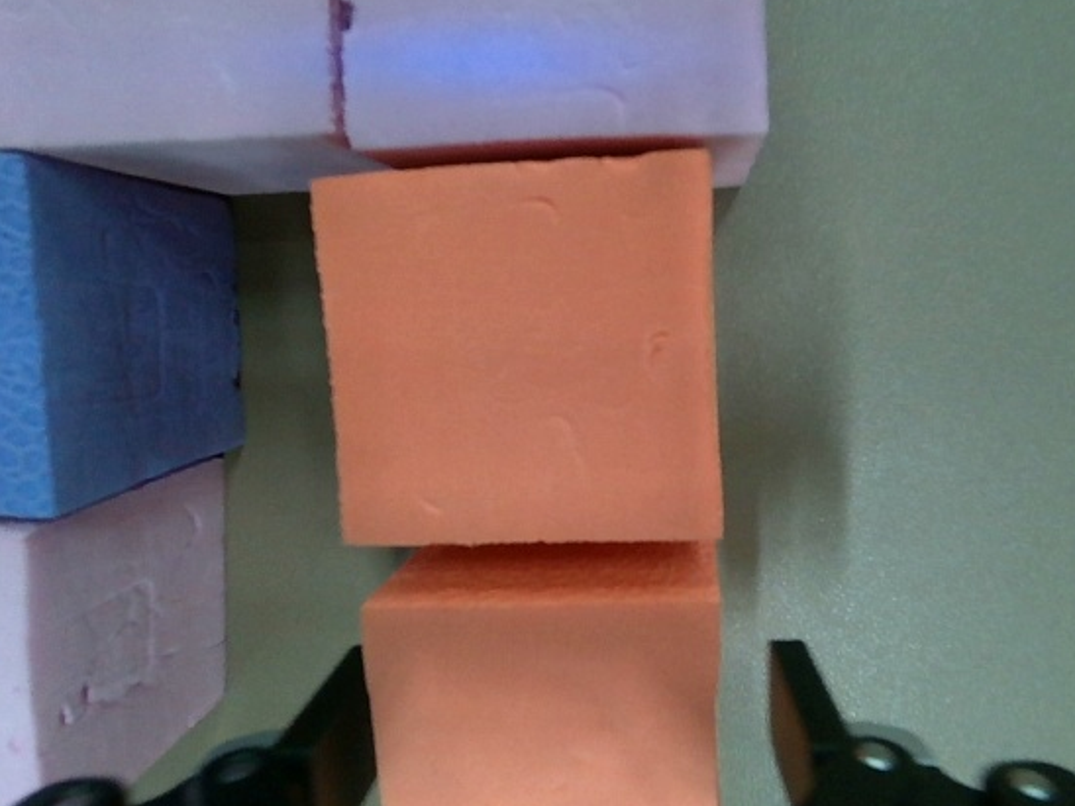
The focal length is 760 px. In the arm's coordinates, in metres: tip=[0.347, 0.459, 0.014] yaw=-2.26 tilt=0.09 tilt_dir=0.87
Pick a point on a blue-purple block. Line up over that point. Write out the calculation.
Blue-purple block: at (108, 334)
Where the gripper would land: (580, 661)
Error right in the image: about -0.080 m
Error up in the image: about 0.072 m
Image right, in the arm's axes = (cos(yaw), sin(yaw)) = (cos(-2.26), sin(-2.26)) = (-0.636, -0.772)
Image up, in the arm's axes = (-sin(yaw), cos(yaw)) = (0.772, -0.636)
Move = error right * image right + error up * image up = -0.080 * (-0.636, -0.772) + 0.072 * (0.772, -0.636) = (0.106, 0.016) m
Target = tip + move = (0.347, 0.459) + (0.106, 0.016) = (0.453, 0.475) m
Length of the move = sqrt(0.106^2 + 0.016^2) = 0.107 m
Lined up to begin with (within 0.02 m)? 0.107 >= 0.02, so no
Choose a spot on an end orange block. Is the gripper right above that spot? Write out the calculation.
End orange block: at (542, 697)
Where the gripper would land: (580, 661)
Error right in the image: about -0.001 m
Error up in the image: about 0.012 m (measured parallel to the ground, though from here the point appears below the landing spot)
Image right, in the arm's axes = (cos(yaw), sin(yaw)) = (cos(-2.26), sin(-2.26)) = (-0.636, -0.772)
Image up, in the arm's axes = (-sin(yaw), cos(yaw)) = (0.772, -0.636)
Move = error right * image right + error up * image up = -0.001 * (-0.636, -0.772) + 0.012 * (0.772, -0.636) = (0.010, -0.007) m
Target = tip + move = (0.347, 0.459) + (0.010, -0.007) = (0.357, 0.452) m
Length of the move = sqrt(0.010^2 + (-0.007)^2) = 0.012 m
Lined up (within 0.02 m)? 0.012 < 0.02, so yes
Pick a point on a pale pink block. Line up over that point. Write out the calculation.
Pale pink block: at (546, 30)
Where the gripper would land: (580, 661)
Error right in the image: about 0.003 m
Error up in the image: about 0.116 m
Image right, in the arm's axes = (cos(yaw), sin(yaw)) = (cos(-2.26), sin(-2.26)) = (-0.636, -0.772)
Image up, in the arm's axes = (-sin(yaw), cos(yaw)) = (0.772, -0.636)
Move = error right * image right + error up * image up = 0.003 * (-0.636, -0.772) + 0.116 * (0.772, -0.636) = (0.088, -0.076) m
Target = tip + move = (0.347, 0.459) + (0.088, -0.076) = (0.435, 0.383) m
Length of the move = sqrt(0.088^2 + (-0.076)^2) = 0.116 m
Lined up to begin with (within 0.02 m)? 0.116 >= 0.02, so no
